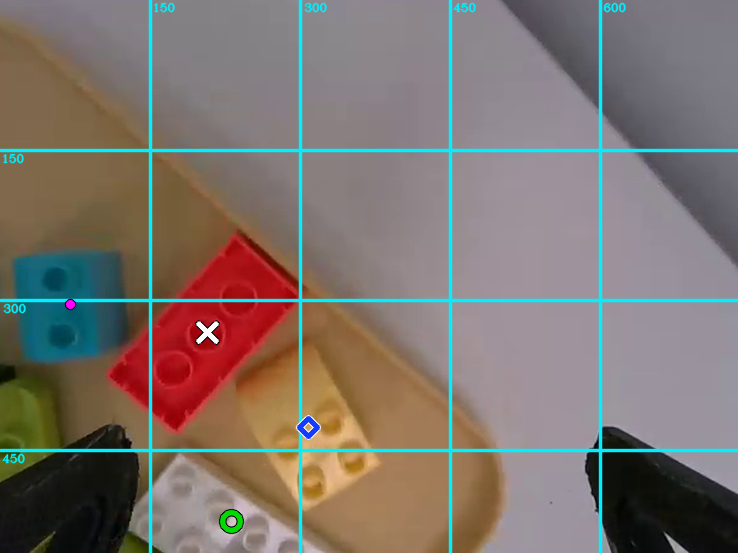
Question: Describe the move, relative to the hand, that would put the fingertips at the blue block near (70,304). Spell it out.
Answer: Left nine centimetres, then up zero centimetres, then forward six centimetres.

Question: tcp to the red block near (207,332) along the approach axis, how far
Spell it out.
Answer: Seven centimetres.

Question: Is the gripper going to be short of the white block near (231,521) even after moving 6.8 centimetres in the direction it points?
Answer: No.

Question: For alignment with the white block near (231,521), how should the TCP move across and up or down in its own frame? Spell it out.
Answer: Left five centimetres, then down eight centimetres.

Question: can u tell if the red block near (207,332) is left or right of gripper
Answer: Left.

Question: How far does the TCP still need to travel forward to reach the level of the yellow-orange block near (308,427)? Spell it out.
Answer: Six centimetres.

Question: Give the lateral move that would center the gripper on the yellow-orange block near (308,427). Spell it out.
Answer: Left two centimetres.

